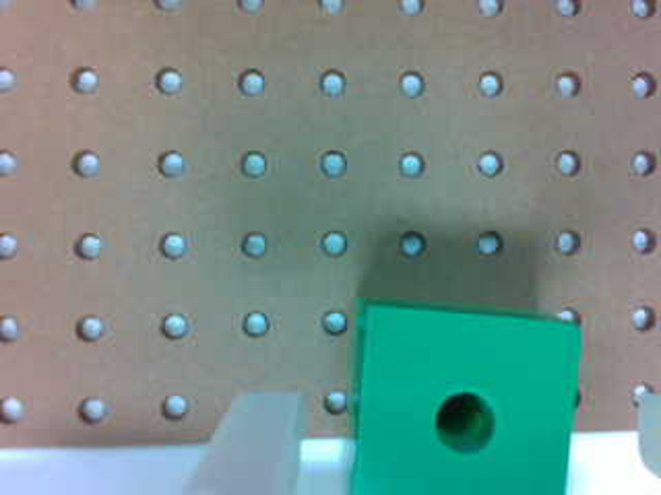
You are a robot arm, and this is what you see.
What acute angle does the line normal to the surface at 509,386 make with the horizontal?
90 deg.
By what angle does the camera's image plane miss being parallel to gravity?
86 deg.
